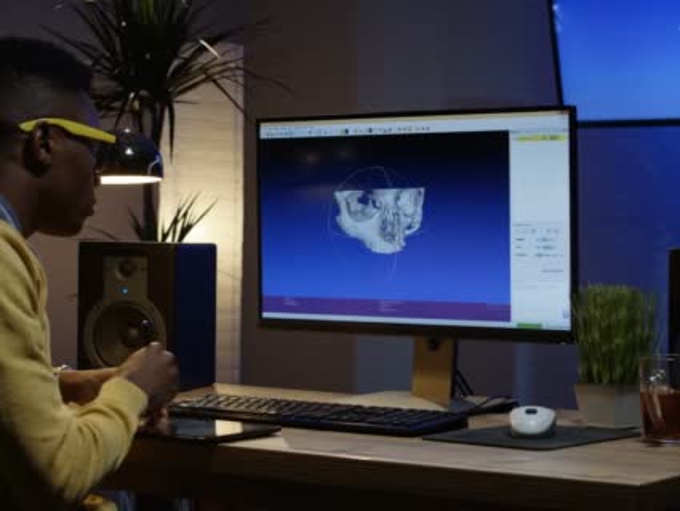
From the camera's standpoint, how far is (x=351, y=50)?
435 centimetres

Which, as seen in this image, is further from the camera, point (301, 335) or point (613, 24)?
point (301, 335)

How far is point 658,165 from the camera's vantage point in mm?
3785

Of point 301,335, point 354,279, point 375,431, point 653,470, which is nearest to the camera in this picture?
point 653,470

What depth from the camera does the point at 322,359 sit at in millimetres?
4445

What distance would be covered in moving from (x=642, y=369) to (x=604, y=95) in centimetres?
177

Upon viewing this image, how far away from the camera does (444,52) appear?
4.16 m

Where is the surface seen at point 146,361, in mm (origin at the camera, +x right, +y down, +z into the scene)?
(-271, 148, 1949)

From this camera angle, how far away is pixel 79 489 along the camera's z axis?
64.9 inches

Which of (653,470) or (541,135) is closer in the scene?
(653,470)

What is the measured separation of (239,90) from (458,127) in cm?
186

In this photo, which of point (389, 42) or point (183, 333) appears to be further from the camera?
point (389, 42)

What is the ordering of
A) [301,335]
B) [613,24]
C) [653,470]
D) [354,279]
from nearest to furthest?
1. [653,470]
2. [354,279]
3. [613,24]
4. [301,335]

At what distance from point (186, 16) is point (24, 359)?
273 centimetres

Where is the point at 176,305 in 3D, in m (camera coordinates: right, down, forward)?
(-0.31, 0.09, 2.64)

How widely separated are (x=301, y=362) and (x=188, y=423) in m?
2.31

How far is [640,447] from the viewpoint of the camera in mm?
1986

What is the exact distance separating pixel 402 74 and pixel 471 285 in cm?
189

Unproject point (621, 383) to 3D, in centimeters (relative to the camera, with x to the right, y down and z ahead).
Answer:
(44, 20, 219)

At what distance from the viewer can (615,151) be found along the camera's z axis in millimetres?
3841

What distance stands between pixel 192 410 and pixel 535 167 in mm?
708

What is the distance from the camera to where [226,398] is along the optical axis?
2.40 m

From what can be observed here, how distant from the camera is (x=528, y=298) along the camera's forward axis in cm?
238
